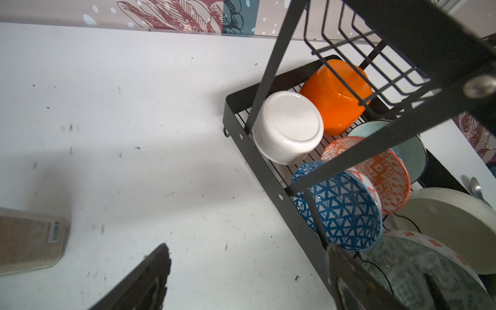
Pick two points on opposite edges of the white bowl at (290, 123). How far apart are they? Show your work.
True size ≈ 11.1 cm
Edge pixels: (273, 162), (303, 96)
Apparent size = √((303 - 273)² + (162 - 96)²) = 72 px
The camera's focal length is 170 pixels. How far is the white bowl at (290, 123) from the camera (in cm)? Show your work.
Depth = focal length × true size / apparent size = 170 × 11.1 / 72 = 26.2 cm
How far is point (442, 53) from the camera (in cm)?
7.2
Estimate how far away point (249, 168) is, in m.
0.295
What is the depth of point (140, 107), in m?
0.297
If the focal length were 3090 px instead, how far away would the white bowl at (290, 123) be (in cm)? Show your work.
Depth = focal length × true size / apparent size = 3090 × 11.1 / 72 = 476.4 cm
